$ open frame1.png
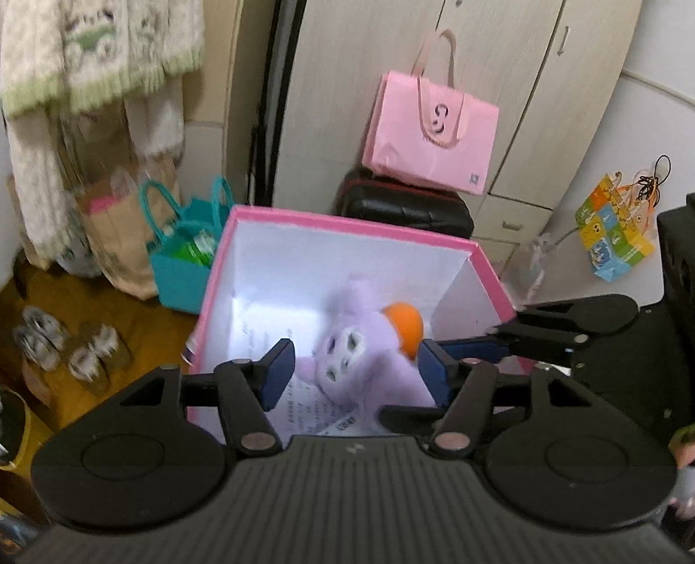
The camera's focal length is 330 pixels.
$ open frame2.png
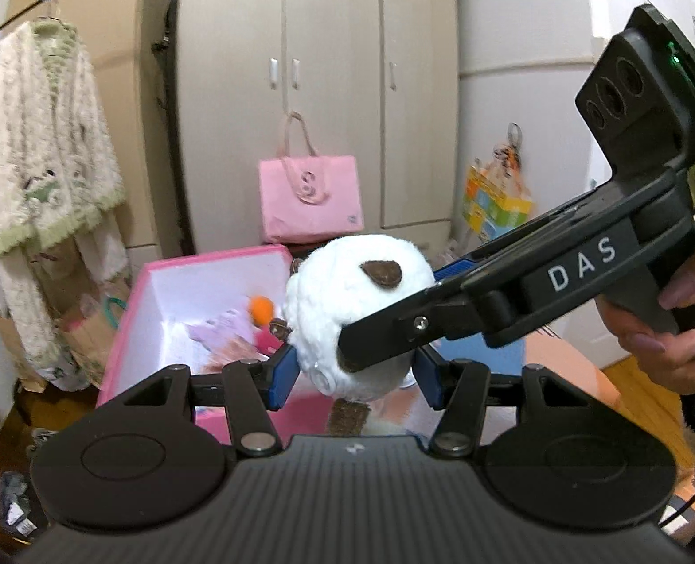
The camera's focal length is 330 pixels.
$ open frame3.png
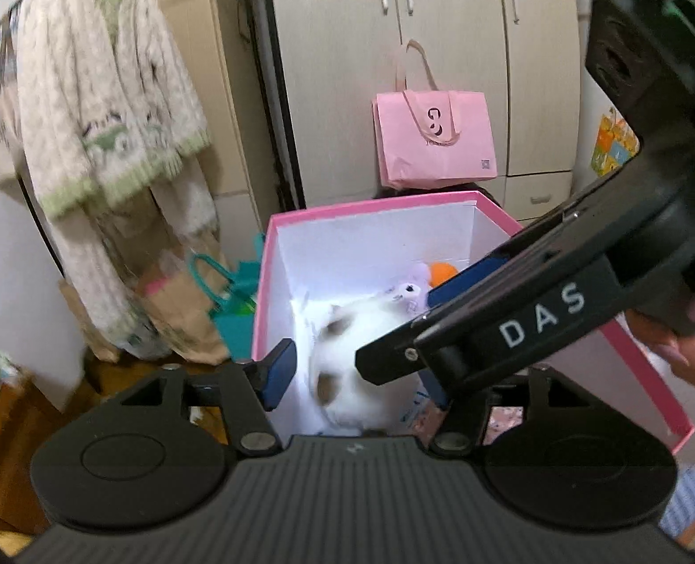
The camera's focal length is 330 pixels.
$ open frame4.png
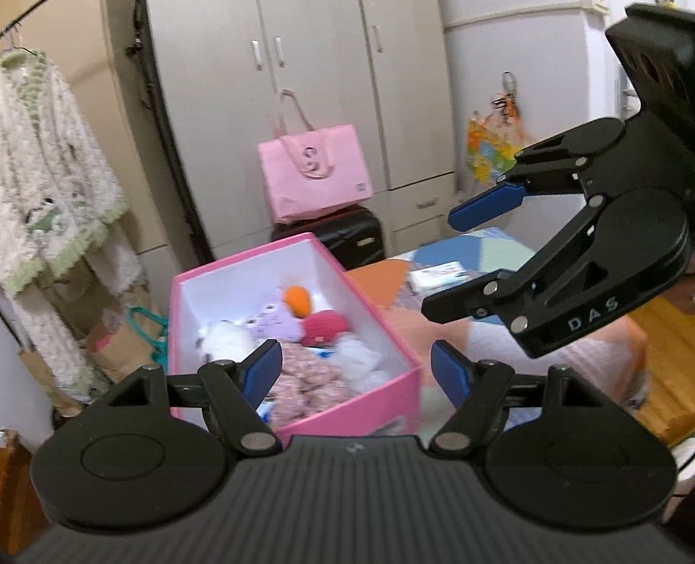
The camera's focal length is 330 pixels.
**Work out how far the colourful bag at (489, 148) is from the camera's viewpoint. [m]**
0.939 m.

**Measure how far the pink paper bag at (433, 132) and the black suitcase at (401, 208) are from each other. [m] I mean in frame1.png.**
0.207 m.

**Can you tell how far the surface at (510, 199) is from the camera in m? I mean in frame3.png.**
1.061 m.

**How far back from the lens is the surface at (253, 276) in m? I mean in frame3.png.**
1.038 m.

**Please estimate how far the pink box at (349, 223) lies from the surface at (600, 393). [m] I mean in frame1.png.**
0.197 m.

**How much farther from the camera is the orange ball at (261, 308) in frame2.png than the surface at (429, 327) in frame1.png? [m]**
0.128 m.

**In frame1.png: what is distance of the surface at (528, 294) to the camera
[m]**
1.140 m.

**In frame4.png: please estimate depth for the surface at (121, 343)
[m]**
0.850 m.

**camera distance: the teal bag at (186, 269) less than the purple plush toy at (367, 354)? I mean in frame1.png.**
No.

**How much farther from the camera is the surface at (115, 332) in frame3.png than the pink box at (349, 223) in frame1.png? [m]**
0.397 m.

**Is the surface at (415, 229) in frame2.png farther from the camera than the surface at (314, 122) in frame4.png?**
Yes.

